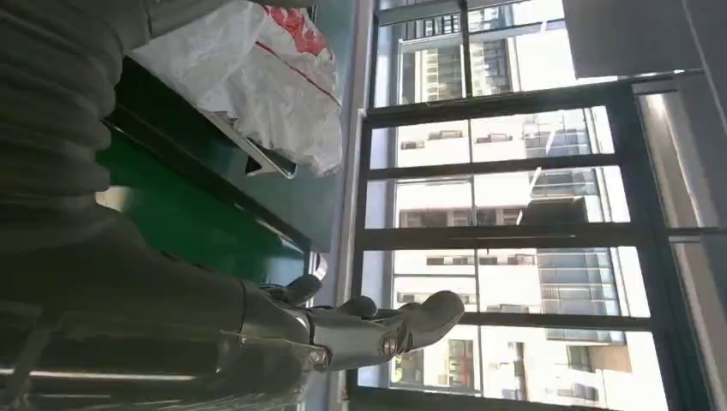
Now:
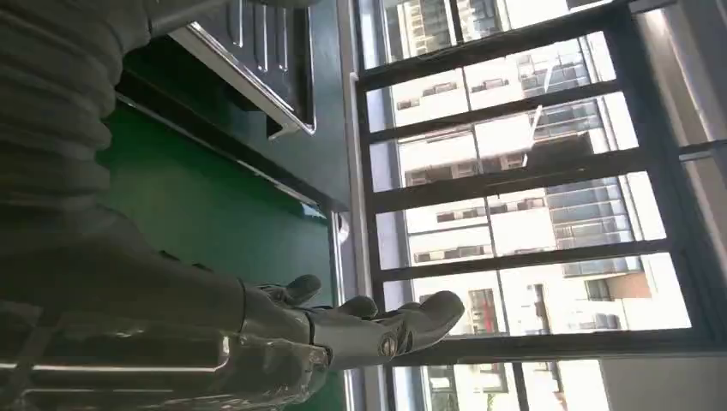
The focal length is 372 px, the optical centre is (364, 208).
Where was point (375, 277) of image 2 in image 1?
hidden
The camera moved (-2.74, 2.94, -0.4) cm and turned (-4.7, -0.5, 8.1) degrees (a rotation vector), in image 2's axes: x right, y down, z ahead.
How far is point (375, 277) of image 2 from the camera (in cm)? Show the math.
Match in image 1: hidden, so can't triangulate
Depth ~ 277.3 cm
